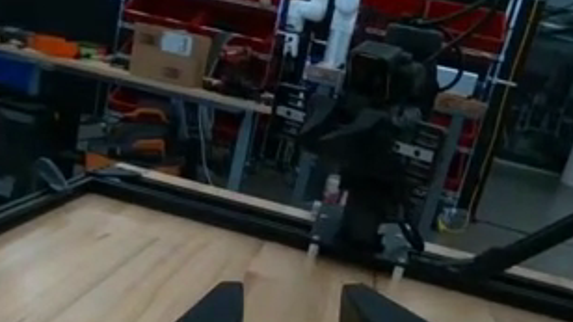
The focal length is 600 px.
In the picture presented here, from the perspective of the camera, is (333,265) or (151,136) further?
(151,136)

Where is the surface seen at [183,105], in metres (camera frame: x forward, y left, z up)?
(3.140, 0.541, 0.286)

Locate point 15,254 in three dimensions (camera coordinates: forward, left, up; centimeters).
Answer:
(56.2, 26.3, -9.0)

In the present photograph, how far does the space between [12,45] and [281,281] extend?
2822 millimetres

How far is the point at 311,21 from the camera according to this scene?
2715 mm

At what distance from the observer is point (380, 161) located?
0.60 meters

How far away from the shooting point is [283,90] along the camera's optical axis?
9.756 ft

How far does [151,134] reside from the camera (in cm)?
280.3

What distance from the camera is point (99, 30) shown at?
4510 millimetres

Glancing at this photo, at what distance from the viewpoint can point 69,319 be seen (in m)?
0.47

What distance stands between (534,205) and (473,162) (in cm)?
62.1

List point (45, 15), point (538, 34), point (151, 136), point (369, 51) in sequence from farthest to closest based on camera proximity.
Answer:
point (538, 34)
point (45, 15)
point (151, 136)
point (369, 51)

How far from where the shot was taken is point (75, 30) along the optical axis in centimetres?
451.3

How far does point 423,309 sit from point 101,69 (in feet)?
8.13

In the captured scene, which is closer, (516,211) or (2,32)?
(2,32)

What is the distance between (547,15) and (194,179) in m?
3.37

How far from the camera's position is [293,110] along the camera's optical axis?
2786 mm

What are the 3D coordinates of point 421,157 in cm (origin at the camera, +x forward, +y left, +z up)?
(60.9, -13.2, 0.3)

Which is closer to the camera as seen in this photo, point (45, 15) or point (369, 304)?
point (369, 304)

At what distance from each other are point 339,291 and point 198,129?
2.48m

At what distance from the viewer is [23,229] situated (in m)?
0.62

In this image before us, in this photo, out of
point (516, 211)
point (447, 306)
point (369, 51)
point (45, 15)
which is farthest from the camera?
point (45, 15)

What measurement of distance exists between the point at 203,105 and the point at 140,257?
240.6 centimetres
